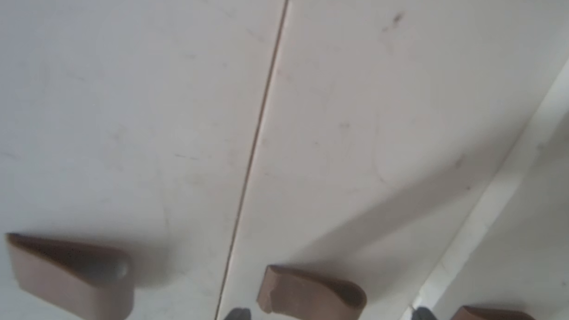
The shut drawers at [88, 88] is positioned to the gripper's left.
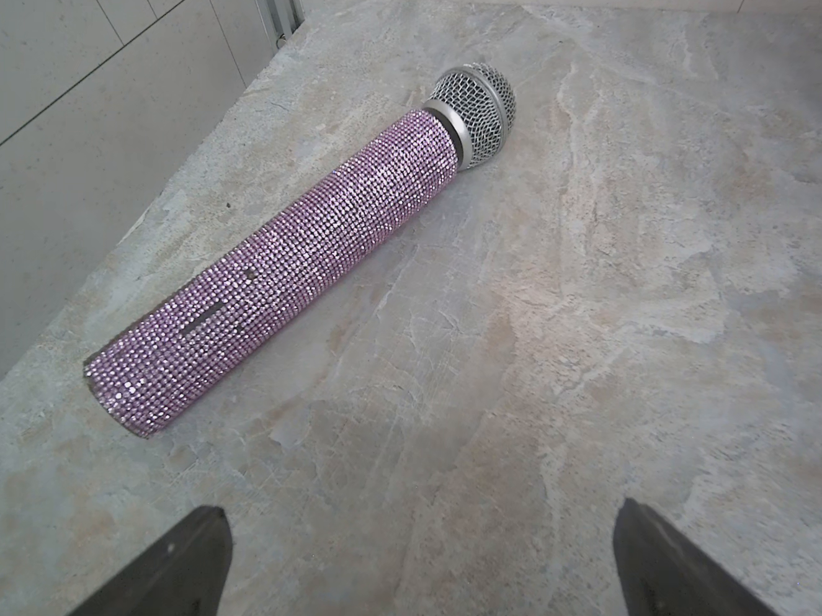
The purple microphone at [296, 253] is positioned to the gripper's left.
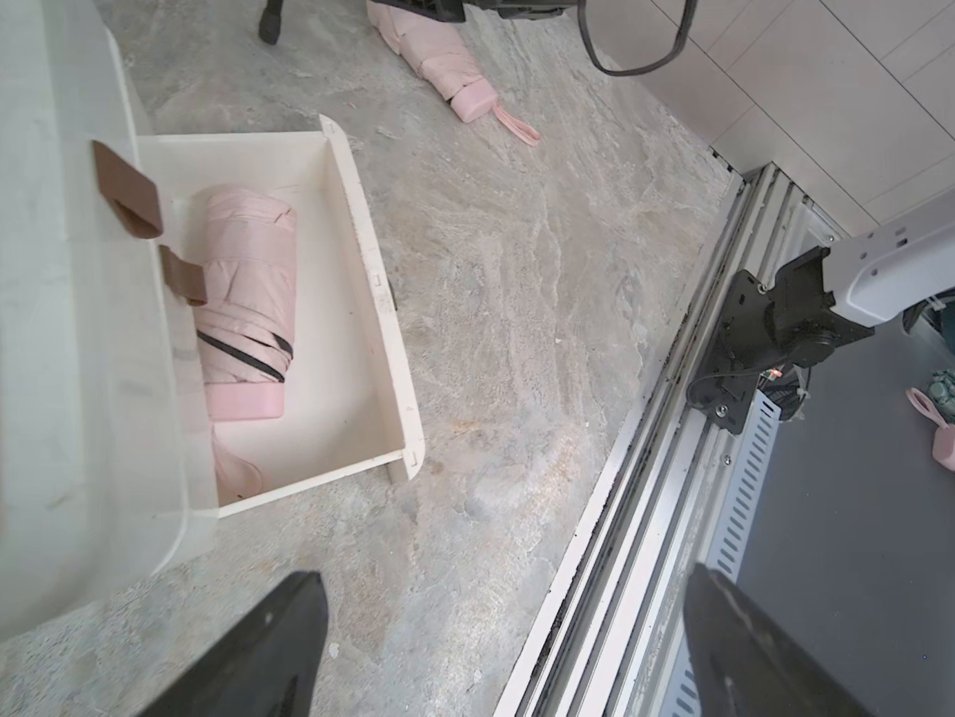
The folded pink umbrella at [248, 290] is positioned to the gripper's left.
